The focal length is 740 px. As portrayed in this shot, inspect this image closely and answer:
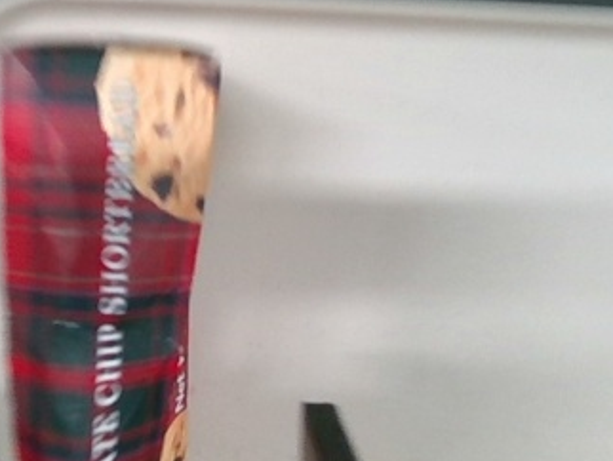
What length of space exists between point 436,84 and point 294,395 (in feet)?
0.352

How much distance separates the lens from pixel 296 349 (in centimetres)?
23.7

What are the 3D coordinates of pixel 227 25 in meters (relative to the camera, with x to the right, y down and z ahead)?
(-0.023, -0.060, 0.214)

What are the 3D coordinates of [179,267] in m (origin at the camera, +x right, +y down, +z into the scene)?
(-0.023, 0.007, 0.134)

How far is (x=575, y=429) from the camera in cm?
27.2

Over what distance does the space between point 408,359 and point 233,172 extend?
0.277 ft

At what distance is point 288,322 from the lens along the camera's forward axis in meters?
0.235

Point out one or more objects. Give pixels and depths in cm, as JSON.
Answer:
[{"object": "cream-white tray", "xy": [492, 292], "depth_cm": 25.4}, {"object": "red cookie box", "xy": [99, 313], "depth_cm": 12.5}]

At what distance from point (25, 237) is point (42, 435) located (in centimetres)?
3.6

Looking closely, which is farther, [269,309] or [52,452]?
[269,309]

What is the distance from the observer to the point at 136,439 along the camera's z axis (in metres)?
0.134

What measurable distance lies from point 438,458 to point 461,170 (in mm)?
96

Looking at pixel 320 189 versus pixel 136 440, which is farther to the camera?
pixel 320 189

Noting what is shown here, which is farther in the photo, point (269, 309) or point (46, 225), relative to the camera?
point (269, 309)

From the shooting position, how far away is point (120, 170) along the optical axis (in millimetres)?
121

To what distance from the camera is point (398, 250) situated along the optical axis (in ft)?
0.792

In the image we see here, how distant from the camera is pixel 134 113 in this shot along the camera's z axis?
4.76 inches

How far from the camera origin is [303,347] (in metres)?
0.238
